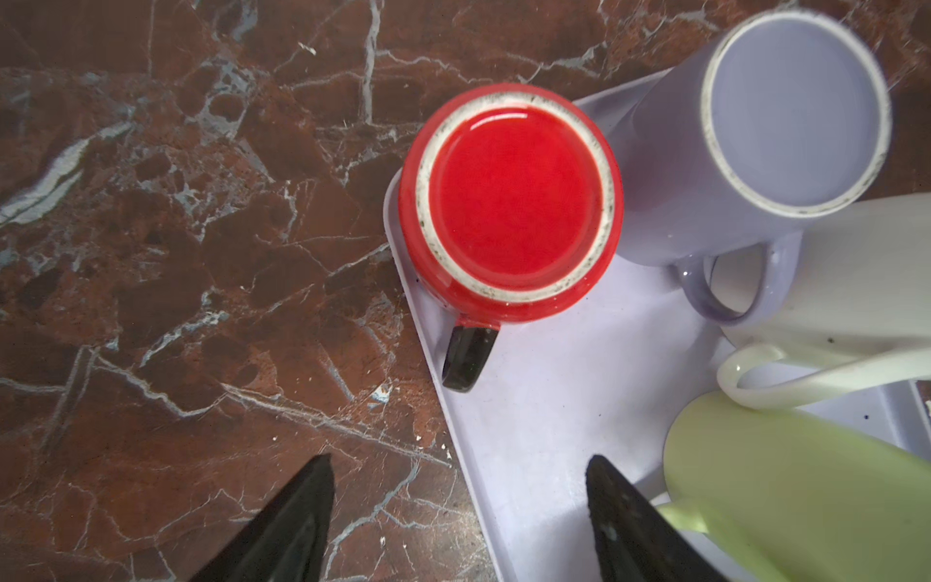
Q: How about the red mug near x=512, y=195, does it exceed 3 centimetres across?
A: Yes.
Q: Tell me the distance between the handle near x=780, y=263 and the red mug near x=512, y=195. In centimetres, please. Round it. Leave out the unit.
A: 12
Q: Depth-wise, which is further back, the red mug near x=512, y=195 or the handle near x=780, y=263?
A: handle
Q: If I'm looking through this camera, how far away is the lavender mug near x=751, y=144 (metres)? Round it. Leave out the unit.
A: 0.12
